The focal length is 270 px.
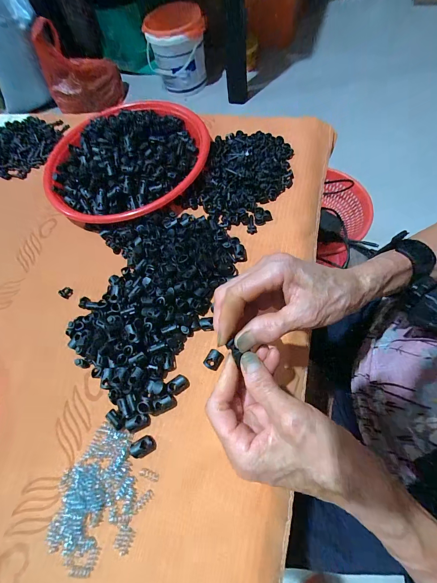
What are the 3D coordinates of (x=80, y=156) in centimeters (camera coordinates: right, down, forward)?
(-20.7, -20.3, 40.3)

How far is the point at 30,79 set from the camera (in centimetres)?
132.9

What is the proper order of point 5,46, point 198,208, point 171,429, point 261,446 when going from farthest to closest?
point 5,46 → point 198,208 → point 171,429 → point 261,446

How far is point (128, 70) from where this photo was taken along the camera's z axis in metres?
1.381

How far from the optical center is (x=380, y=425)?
0.305m

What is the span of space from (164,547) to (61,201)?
1.371 ft

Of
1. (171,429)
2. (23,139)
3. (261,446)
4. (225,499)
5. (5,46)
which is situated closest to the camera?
(261,446)

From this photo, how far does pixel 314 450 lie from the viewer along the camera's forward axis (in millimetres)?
169

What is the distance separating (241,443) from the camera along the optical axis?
0.623 feet

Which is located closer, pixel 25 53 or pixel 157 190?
pixel 157 190

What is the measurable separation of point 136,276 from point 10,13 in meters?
1.471

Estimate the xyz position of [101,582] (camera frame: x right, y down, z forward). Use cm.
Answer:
(-9.4, 23.5, 21.6)

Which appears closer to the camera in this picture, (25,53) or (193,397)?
(193,397)

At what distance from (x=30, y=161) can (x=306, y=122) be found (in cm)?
47.3

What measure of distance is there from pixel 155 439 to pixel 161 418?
1.9cm

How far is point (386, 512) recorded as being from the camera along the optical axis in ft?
0.541

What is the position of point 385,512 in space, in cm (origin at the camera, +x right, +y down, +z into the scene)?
(10.2, 13.6, 16.5)

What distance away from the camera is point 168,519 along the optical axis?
23.2cm

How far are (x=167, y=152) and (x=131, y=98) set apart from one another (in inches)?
59.15

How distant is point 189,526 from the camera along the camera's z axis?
0.750ft

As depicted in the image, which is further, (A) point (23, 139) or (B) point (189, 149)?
(A) point (23, 139)

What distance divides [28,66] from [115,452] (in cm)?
177.4

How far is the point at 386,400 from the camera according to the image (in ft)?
0.976
